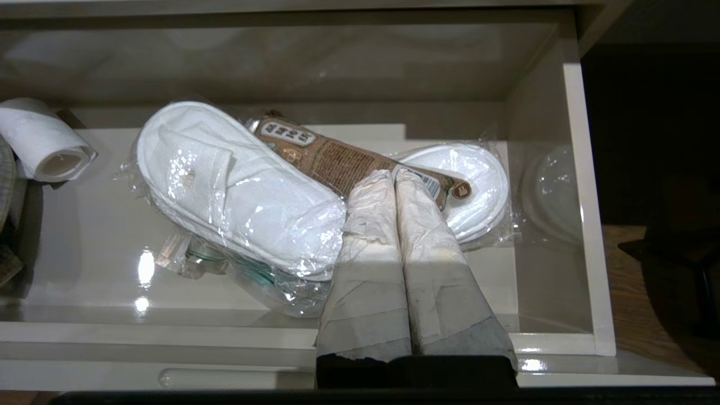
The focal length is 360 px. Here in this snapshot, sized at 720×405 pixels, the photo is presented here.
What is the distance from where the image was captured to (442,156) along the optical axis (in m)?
0.401

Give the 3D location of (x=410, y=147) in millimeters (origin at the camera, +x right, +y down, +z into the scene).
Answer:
(60, -72, 443)

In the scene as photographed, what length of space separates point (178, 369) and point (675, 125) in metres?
1.077

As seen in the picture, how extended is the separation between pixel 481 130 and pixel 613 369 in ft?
0.959

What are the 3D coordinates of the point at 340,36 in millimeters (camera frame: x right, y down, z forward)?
(-19, -149, 317)

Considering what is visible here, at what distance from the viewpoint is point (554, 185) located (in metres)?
0.327

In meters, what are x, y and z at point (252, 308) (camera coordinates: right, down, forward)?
(-0.125, 0.117, 0.414)

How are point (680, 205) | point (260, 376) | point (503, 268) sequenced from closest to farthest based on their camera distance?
point (260, 376) < point (503, 268) < point (680, 205)

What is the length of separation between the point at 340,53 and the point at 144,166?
23.3 cm

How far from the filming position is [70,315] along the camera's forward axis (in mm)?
411

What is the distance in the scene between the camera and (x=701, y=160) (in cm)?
81.4

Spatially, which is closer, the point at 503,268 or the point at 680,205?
the point at 503,268

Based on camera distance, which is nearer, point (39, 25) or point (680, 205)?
point (39, 25)

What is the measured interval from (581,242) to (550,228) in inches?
2.09

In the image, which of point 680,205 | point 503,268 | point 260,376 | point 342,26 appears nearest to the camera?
point 260,376

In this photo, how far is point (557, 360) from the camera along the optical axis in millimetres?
253

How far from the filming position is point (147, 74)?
1.293 feet

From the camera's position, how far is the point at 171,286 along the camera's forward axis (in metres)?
0.422

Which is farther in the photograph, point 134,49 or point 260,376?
point 134,49

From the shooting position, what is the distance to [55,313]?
41.5 centimetres

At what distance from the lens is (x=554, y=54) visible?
0.320m

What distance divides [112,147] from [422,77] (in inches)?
15.58

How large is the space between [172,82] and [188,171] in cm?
12.8
